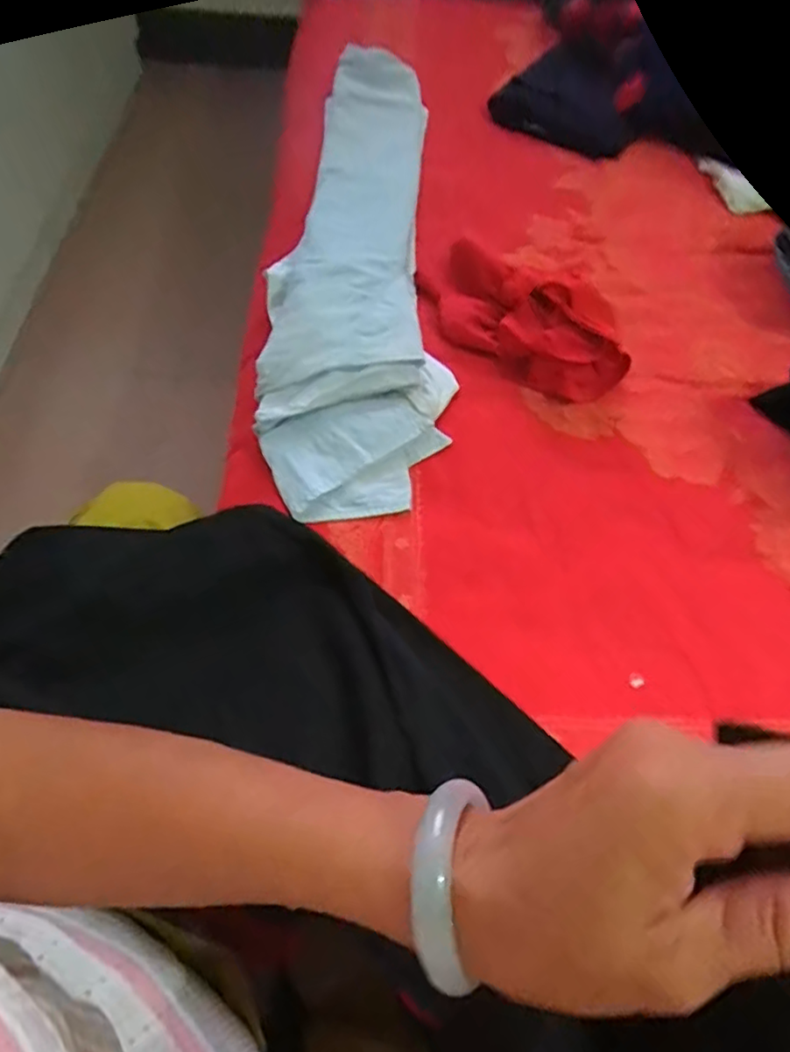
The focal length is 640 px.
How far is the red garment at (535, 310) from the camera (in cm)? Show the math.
Endpoints: (417, 264), (629, 370)
True size: about 22.3 cm
Apparent size = sqrt((629 - 417)^2 + (370 - 264)^2) = 237 px
Distance = focal length * true size / apparent size = 640 * 22.3 / 237 = 60.2 cm
